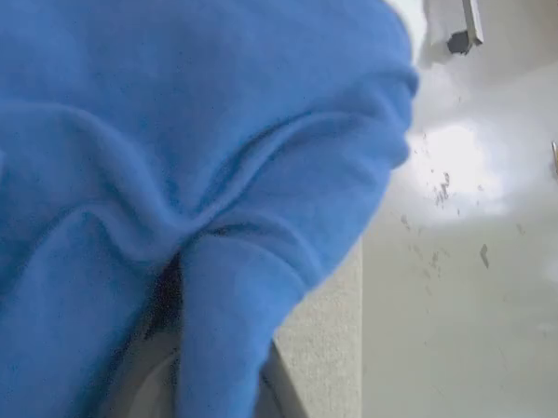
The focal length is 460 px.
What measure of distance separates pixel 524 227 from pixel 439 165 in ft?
1.377

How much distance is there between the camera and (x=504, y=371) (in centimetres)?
121.2

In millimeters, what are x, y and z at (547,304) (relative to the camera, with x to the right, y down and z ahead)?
(736, 270, 1434)

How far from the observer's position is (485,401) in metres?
1.133

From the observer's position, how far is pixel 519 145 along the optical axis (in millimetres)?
1523

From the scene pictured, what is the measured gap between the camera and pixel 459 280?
1.150m

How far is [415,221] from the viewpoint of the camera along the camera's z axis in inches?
42.38

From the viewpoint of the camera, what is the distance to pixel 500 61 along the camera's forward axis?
1.567 metres

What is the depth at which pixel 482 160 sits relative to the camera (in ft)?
4.403

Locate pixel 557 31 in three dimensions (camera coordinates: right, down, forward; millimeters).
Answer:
(1058, -685, 2020)

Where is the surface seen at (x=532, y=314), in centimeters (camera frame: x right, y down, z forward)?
(66.3, 28.3, 136.2)

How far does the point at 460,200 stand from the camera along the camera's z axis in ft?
4.022

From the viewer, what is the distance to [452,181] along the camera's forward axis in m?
1.214
